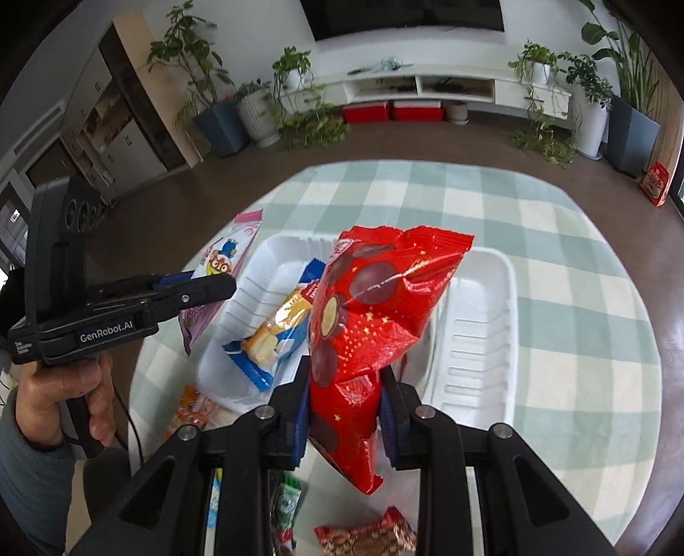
* **depth reading for the red snack bag seen at column 376, row 308:** 9 cm
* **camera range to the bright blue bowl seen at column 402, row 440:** No bright blue bowl visible
* **camera depth of the blue-and-yellow packet seen at column 273, row 334:** 21 cm
